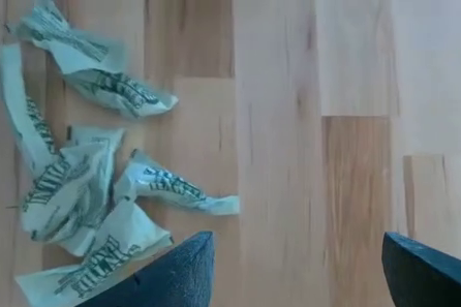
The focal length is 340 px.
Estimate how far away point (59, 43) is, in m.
0.137
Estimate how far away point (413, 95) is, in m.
0.184
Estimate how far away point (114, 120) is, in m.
0.158
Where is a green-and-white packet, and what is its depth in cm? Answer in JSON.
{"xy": [131, 238], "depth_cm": 14.5}
